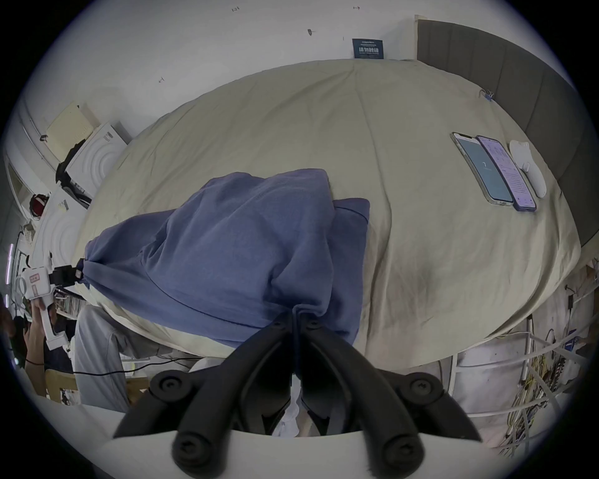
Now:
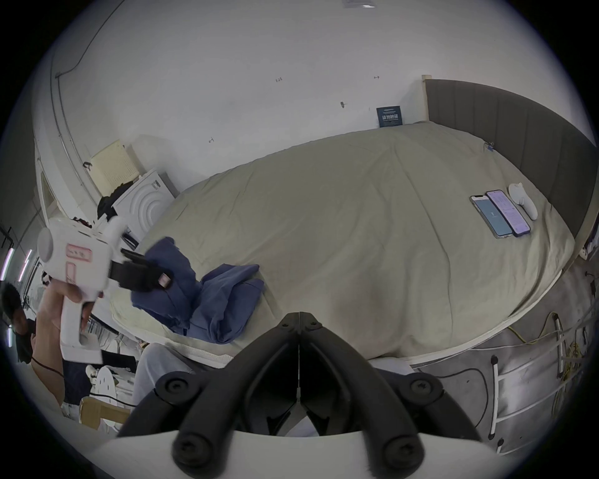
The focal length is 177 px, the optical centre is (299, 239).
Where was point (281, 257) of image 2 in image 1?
[164, 201]
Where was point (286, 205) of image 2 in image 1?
[196, 136]
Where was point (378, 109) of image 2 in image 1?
[354, 40]
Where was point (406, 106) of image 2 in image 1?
[390, 42]
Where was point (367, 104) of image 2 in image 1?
[342, 34]
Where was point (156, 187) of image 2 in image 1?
[108, 139]
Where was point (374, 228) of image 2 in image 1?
[276, 154]
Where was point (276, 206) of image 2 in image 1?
[187, 139]
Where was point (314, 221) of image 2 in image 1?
[211, 151]
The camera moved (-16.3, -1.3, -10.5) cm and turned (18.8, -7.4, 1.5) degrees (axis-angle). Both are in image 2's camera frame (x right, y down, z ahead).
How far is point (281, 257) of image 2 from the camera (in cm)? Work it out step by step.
Same point in image 1: (164, 201)
Lens distortion: too large to triangulate
Estimated depth ~ 38.4 cm
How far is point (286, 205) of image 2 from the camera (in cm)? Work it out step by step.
Same point in image 1: (196, 136)
Lens distortion: too large to triangulate
Estimated depth ~ 52.4 cm
